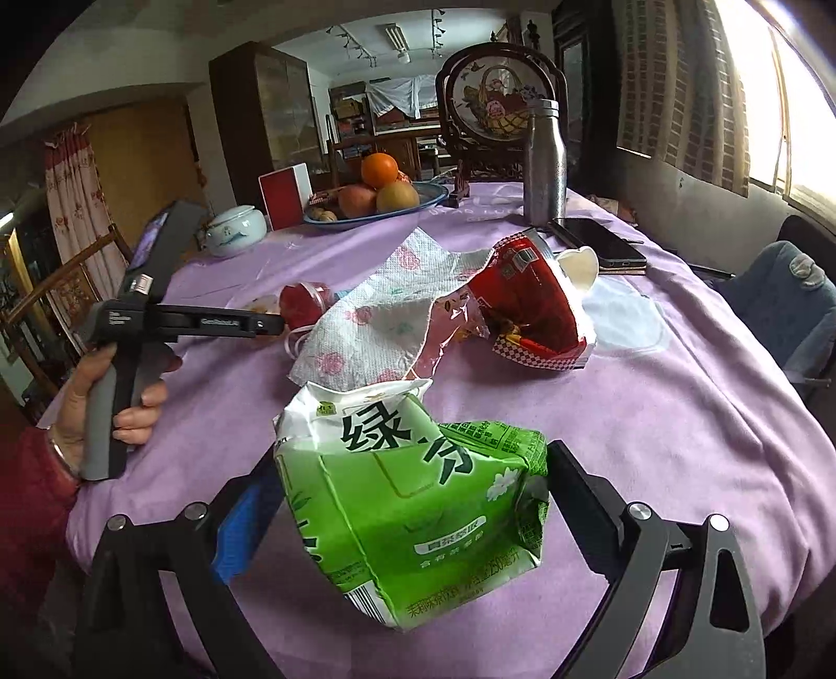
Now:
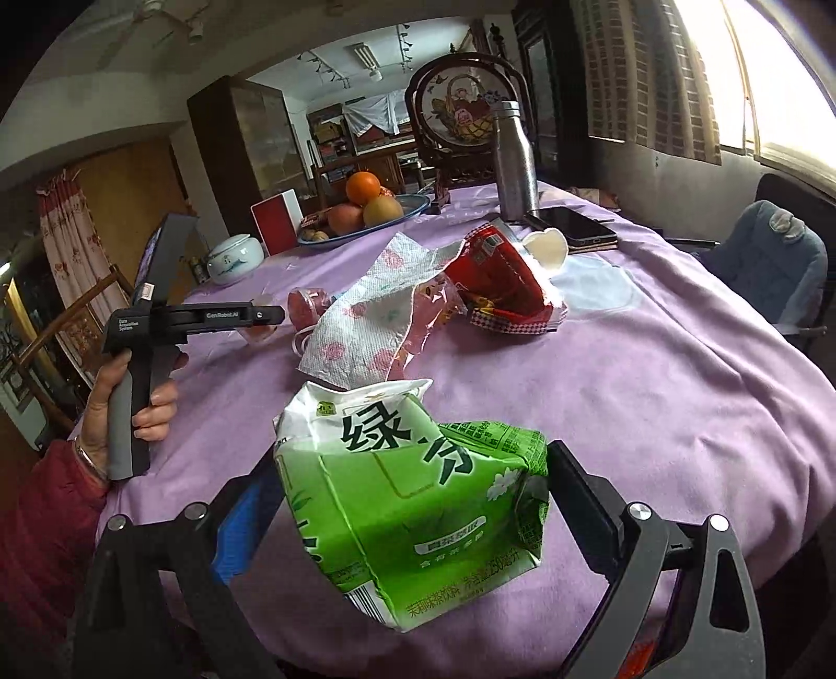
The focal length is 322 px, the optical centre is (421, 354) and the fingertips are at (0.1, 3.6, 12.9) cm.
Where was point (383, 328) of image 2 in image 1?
[391, 343]
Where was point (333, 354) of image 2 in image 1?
[330, 367]
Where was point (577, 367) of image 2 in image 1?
[602, 415]
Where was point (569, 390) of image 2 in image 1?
[593, 441]
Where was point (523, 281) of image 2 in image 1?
[557, 309]
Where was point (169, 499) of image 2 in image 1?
[139, 503]
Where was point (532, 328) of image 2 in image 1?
[559, 365]
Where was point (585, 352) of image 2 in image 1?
[612, 398]
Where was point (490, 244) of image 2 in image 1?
[522, 258]
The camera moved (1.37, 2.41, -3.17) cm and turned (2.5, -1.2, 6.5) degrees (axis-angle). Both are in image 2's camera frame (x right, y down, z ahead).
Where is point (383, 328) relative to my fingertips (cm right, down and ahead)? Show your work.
In image 1: (391, 343)
Lens distortion: small
Without the rotation = (391, 343) rotated by (-2.5, 1.2, -6.5) degrees = (398, 360)
Parallax in y = 360 - 328 = 32 px
Pixels from centre = 360 - 354 = 6 px
Depth = (focal length * move down - pixels from centre * move ahead) / parallax = (322 * 2.41 - 6 * (-3.17)) / 32 = (776.02 - (-19.02)) / 32 = 795.04 / 32 = 24.8 cm
Right of the camera = (x - centre x) * depth / focal length = (383 - 421) * 24.8 / 322 = -2.9 cm
Down from the camera = (y - centre y) * depth / focal length = (328 - 354) * 24.8 / 322 = -2.0 cm
From the fingertips = (right, down, depth) - fingertips = (-2.9, -2.0, 24.8) - (0.1, 3.6, 12.9) = (-3.0, -5.6, 11.9) cm
If I closed now, would that point be between the fingertips? no
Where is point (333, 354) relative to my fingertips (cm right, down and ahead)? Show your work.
In image 1: (330, 367)
Lens distortion: small
Without the rotation = (330, 367) rotated by (-2.5, 1.2, -6.5) degrees = (340, 391)
Parallax in y = 391 - 354 = 37 px
Pixels from centre = 391 - 354 = 37 px
Depth = (focal length * move down - pixels from centre * move ahead) / parallax = (322 * 2.41 - 37 * (-3.17)) / 37 = (776.02 - (-117.29)) / 37 = 893.31 / 37 = 24.1 cm
Right of the camera ~ -6.8 cm
Down from the camera ~ 0.0 cm
From the fingertips = (right, down, depth) - fingertips = (-6.8, 0.0, 24.1) - (0.1, 3.6, 12.9) = (-6.9, -3.6, 11.2) cm
If I closed now, would that point be between the fingertips? no
